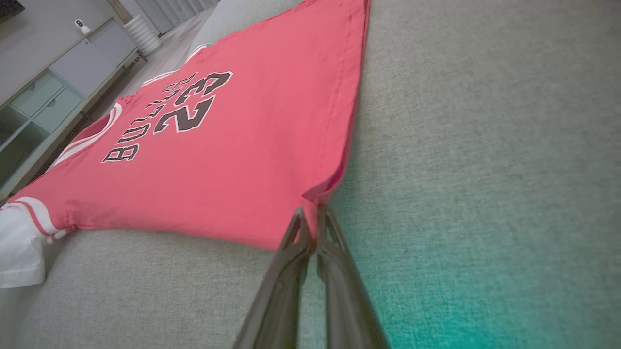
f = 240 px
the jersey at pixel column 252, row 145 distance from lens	16.6 cm
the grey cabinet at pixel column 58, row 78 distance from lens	175.7 cm
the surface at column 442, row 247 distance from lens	9.8 cm
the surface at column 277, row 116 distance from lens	17.1 cm
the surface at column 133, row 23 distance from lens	258.0 cm
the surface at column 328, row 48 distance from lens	19.5 cm
